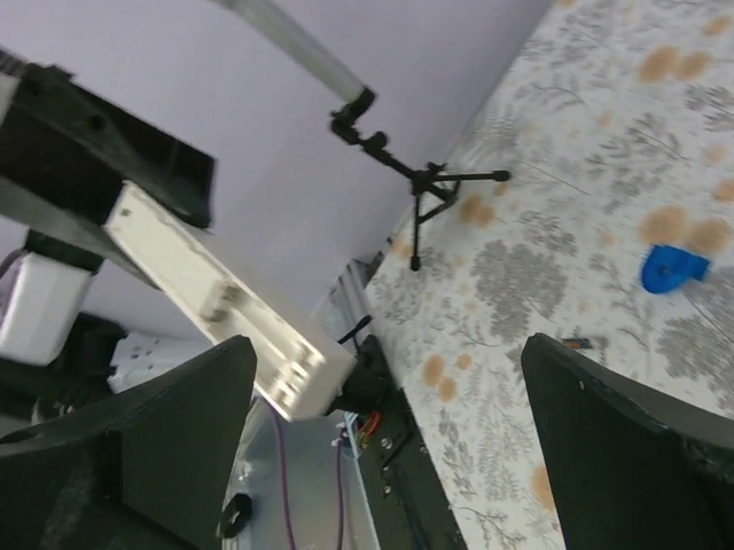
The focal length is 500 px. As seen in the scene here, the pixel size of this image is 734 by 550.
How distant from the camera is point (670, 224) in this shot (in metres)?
0.404

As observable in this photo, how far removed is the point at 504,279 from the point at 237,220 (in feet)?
1.568

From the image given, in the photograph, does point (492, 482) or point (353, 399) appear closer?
point (492, 482)

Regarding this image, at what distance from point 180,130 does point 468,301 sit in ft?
1.614

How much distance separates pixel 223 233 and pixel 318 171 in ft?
0.630

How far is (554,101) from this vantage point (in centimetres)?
58.9

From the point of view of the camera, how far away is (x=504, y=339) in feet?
1.714

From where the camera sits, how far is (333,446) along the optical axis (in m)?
0.732

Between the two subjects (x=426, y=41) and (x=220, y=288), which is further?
(x=426, y=41)

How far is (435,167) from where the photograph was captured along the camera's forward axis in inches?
26.76

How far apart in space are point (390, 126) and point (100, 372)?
54.4cm

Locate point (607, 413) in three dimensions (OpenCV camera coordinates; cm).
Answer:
(4.4, 2.5, 8.8)

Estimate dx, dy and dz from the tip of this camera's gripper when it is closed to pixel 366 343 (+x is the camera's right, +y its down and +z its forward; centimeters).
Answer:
(-0.7, 8.3, 60.0)

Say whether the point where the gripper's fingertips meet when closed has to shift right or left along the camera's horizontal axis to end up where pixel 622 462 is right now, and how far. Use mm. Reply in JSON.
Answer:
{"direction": "right", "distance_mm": 38}

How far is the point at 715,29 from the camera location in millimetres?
430

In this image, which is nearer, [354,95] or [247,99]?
[354,95]

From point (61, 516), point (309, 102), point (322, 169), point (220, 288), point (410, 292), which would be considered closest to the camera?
point (61, 516)

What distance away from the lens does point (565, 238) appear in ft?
1.632

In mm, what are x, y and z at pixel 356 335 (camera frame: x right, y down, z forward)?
(-17, 97, 802)

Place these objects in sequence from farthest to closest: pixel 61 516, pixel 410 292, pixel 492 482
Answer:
pixel 410 292 → pixel 492 482 → pixel 61 516

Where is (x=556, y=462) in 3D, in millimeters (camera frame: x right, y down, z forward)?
(46, 45, 116)

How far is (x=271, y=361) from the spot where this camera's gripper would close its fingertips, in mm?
62

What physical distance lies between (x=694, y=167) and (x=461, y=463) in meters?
0.355

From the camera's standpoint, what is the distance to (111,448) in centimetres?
7.6

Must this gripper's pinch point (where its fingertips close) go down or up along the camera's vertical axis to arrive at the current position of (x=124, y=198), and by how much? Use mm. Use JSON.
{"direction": "up", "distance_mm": 57}

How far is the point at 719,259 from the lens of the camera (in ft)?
1.174

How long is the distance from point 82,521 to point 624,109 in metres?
0.556
